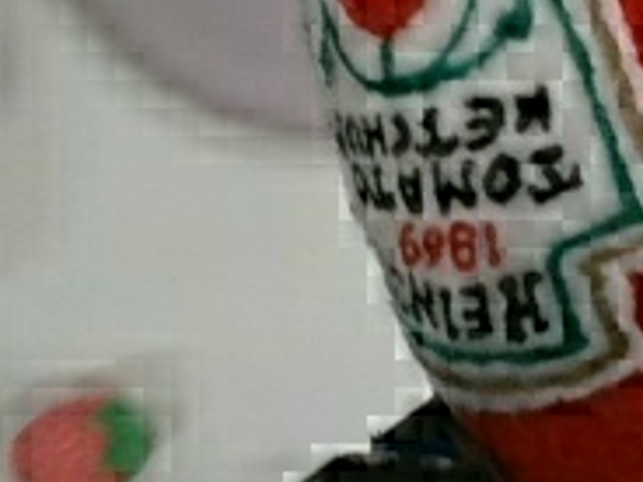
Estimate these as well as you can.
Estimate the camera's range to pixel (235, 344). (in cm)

46.3 cm

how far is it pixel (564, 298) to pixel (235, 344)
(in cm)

35.4 cm

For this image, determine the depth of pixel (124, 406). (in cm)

46.8 cm

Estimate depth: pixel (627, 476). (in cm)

12.6 cm

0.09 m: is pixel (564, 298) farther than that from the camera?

yes

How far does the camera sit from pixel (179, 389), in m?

0.465 m

